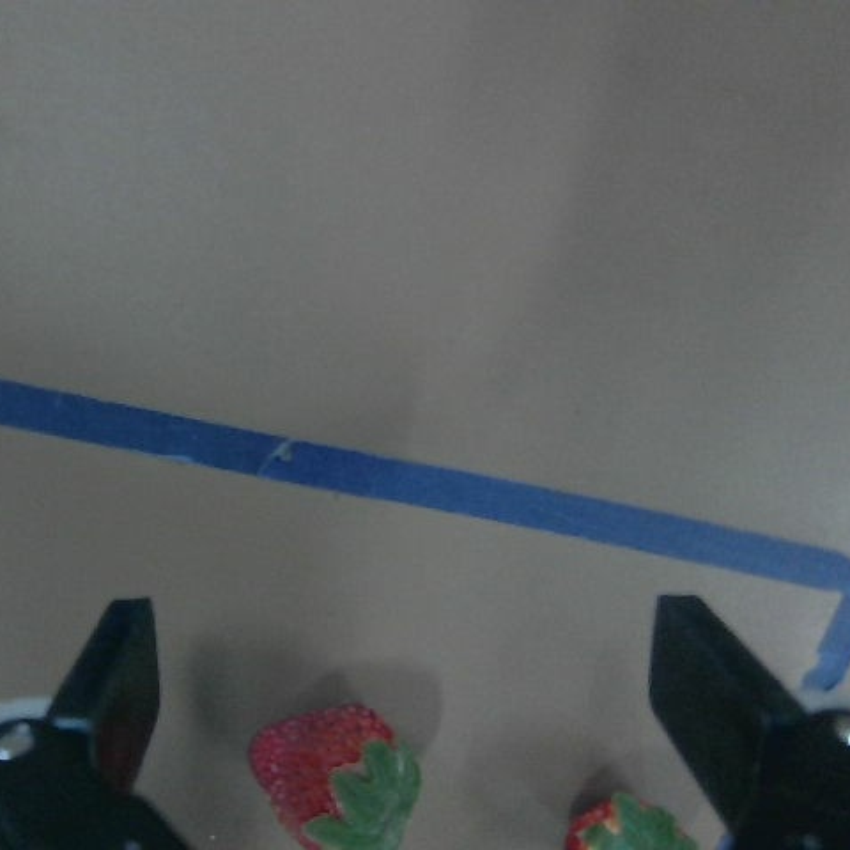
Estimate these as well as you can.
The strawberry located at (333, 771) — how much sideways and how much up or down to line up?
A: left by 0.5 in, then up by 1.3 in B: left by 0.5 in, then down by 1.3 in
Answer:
B
